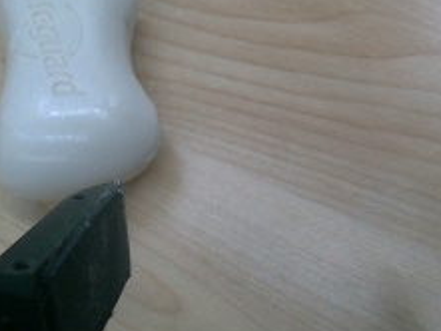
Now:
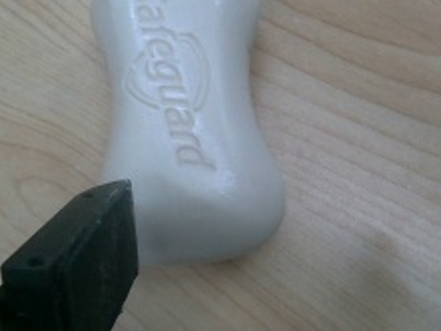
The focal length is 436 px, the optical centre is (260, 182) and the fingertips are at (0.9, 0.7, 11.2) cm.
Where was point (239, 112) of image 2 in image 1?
[111, 59]
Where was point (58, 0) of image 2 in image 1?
out of view
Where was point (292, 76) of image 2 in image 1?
[176, 52]
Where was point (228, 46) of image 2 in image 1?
[101, 13]
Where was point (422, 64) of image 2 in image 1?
[286, 30]
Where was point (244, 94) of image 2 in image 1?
[119, 50]
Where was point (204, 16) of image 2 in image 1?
out of view
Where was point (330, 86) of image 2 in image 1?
[208, 56]
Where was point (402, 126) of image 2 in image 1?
[274, 77]
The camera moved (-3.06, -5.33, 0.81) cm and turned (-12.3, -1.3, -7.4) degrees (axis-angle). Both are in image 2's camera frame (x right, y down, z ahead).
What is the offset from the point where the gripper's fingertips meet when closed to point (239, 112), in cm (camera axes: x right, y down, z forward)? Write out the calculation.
Same point in image 1: (111, 59)
Lens distortion: small
With the camera's turn undone = (111, 59) rotated by (12.3, 1.3, 7.4) degrees = (133, -69)
Parallax in y = -69 - 112 = -181 px
Pixels from centre = -69 - 182 = -251 px
Depth = (focal length × move down - pixels from centre × move ahead) / parallax = (436 × (-5.33) - (-251) × 0.81) / (-181) = (-2323.88 - (-203.31)) / (-181) = -2120.57 / (-181) = 11.7 cm
Right of the camera = (x - centre x) × depth / focal length = (239 - 260) × 11.7 / 436 = -0.6 cm
Down from the camera = (y - centre y) × depth / focal length = (112 - 182) × 11.7 / 436 = -1.9 cm
Offset = (right, down, depth) - fingertips = (-0.6, -1.9, 11.7) - (0.9, 0.7, 11.2) = (-1.5, -2.6, 0.5) cm
If I closed now, would that point be between the fingertips? no
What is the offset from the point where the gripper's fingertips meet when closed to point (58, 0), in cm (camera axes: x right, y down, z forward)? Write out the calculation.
Same point in image 1: out of view, so can't triangulate
Estimated depth ≈ 15.5 cm
Right of the camera = (x - centre x) × depth / focal length = (58 - 260) × 15.5 / 436 = -7.2 cm
Down from the camera = (y - centre y) × depth / focal length = (0 - 182) × 15.5 / 436 = -6.5 cm
Offset = (right, down, depth) - fingertips = (-7.2, -6.5, 15.5) - (0.9, 0.7, 11.2) = (-8.1, -7.2, 4.3) cm
If I closed now, would that point be between the fingertips? no
